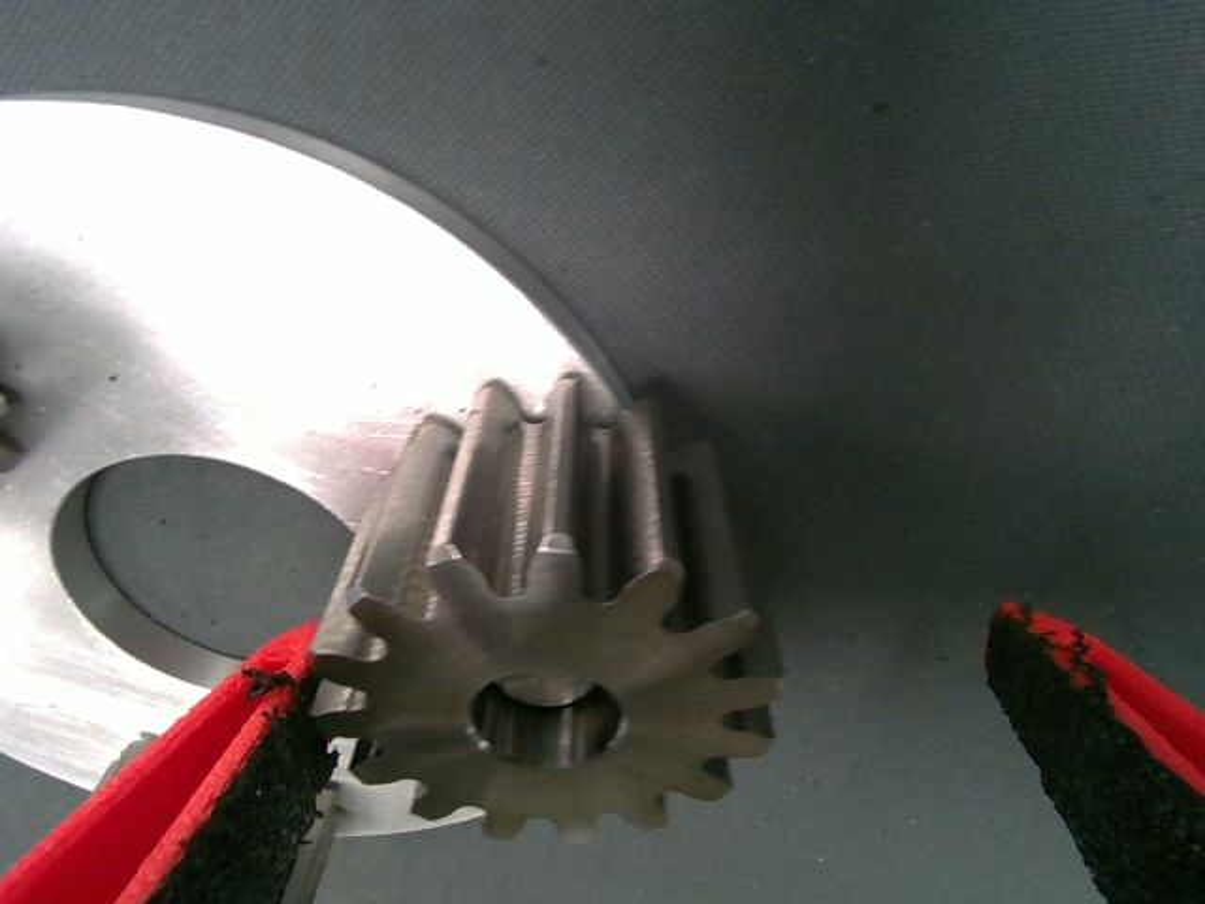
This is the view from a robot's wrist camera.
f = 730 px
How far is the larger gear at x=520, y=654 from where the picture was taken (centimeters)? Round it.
about 7 cm
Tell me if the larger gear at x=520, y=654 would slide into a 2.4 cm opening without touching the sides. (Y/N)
N
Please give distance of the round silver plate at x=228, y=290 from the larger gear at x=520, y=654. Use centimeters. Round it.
about 6 cm
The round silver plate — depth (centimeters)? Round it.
about 9 cm
